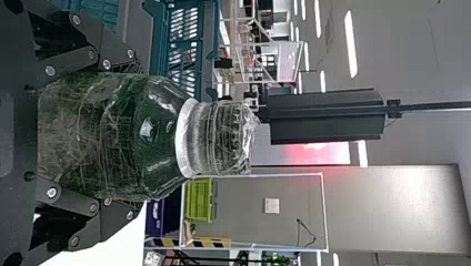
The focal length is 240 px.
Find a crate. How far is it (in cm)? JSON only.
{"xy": [198, 187], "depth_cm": 193.6}
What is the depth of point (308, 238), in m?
2.022
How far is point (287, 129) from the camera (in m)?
1.554
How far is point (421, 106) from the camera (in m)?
1.390
